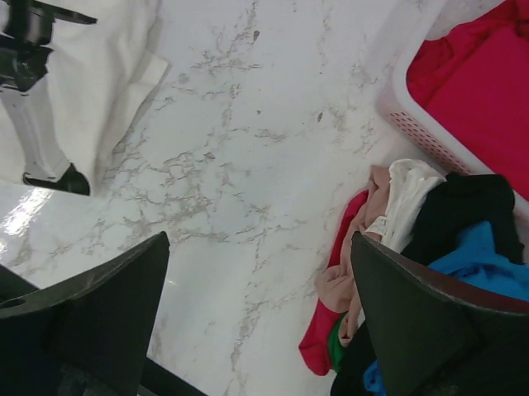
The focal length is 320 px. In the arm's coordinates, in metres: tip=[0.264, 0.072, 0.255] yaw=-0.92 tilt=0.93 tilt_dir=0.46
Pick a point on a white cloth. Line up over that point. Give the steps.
White cloth: pixel (103, 73)
Where the gripper would land: (210, 223)
Gap right in the image ≈ -0.111 m
Gap up in the image ≈ 0.154 m
Image right, in the arm's axes = (cos(yaw), sin(yaw)) = (cos(-0.92), sin(-0.92)) = (0.606, -0.796)
Image up, in the arm's axes = (-sin(yaw), cos(yaw)) = (0.796, 0.606)
Move = gap right × image right + gap up × image up = -0.111 × (0.606, -0.796) + 0.154 × (0.796, 0.606) = (0.055, 0.182) m
New position = tip + move = (0.264, 0.072) + (0.055, 0.182) = (0.319, 0.254) m
Distance to move = √(0.055² + 0.182²) = 0.190 m
Lined up before the move (within 0.02 m)? 0.190 ≥ 0.02, so no
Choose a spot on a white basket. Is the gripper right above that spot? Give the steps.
White basket: pixel (397, 107)
Where the gripper would land: (210, 223)
Gap right in the image ≈ 0.197 m
Gap up in the image ≈ 0.130 m
Image right, in the arm's axes = (cos(yaw), sin(yaw)) = (cos(-0.92), sin(-0.92)) = (0.606, -0.796)
Image up, in the arm's axes = (-sin(yaw), cos(yaw)) = (0.796, 0.606)
Move = gap right × image right + gap up × image up = 0.197 × (0.606, -0.796) + 0.130 × (0.796, 0.606) = (0.223, -0.078) m
New position = tip + move = (0.264, 0.072) + (0.223, -0.078) = (0.487, -0.006) m
Distance to move = √(0.223² + (-0.078)²) = 0.236 m
Lined up (within 0.02 m)? 0.236 ≥ 0.02, so no
